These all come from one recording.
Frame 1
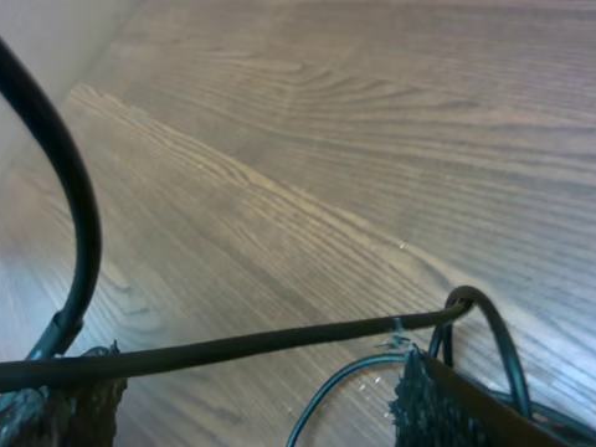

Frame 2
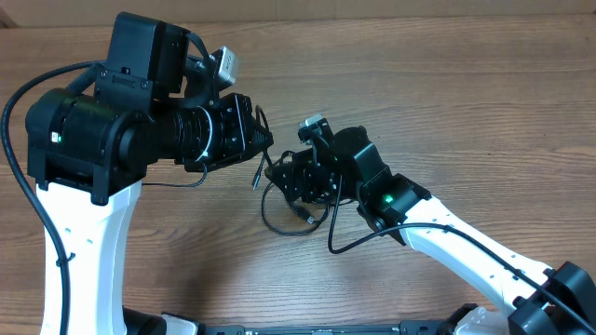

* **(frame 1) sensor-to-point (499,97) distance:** 29.9 centimetres
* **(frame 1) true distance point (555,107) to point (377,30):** 18.0 centimetres
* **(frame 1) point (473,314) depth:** 24.4 centimetres
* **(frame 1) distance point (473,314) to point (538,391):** 4.8 centimetres
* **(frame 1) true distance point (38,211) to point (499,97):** 57.2 centimetres
